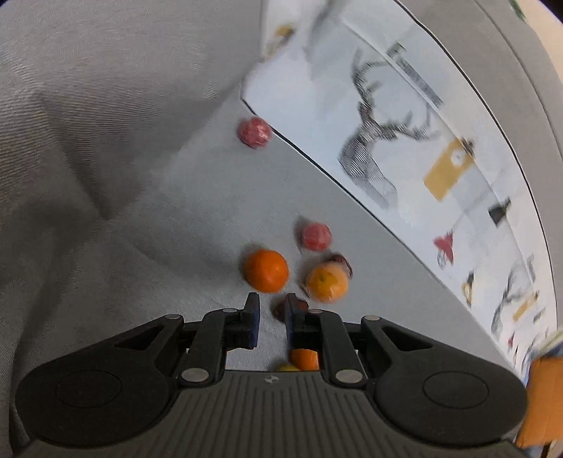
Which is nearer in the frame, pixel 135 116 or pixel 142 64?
pixel 142 64

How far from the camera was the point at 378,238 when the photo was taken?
0.34 metres

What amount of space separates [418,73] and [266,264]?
1.223 feet

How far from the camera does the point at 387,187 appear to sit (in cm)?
38.2

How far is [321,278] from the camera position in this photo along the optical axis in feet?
0.78

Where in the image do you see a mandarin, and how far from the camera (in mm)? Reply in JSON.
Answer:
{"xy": [266, 270], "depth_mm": 214}

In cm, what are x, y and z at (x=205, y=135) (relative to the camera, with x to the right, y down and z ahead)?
(-6.9, -10.2, 24.5)

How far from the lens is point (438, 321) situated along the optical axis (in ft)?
1.21

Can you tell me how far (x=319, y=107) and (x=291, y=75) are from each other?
6.4 centimetres

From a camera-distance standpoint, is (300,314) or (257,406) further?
(300,314)

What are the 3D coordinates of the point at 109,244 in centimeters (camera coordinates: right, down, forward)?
(-12.9, 0.7, 17.7)

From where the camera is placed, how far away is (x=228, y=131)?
0.875ft

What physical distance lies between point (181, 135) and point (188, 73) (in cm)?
6.7

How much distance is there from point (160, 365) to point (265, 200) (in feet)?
0.71

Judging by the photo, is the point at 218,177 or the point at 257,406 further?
the point at 218,177

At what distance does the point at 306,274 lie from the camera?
10.39 inches

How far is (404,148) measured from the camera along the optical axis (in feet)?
1.22

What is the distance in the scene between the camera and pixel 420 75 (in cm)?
30.5

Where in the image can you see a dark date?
(279, 307)
